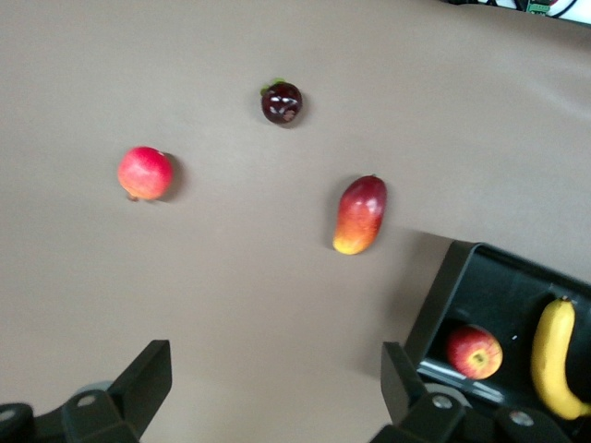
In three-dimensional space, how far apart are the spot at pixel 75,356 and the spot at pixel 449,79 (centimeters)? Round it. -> 78 cm
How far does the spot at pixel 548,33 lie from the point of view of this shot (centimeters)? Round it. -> 51 cm
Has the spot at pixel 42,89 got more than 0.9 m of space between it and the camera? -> No
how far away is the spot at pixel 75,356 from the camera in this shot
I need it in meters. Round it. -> 0.64 m
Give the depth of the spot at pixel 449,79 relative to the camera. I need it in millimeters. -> 531 mm
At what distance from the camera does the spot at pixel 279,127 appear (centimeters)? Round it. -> 56 cm
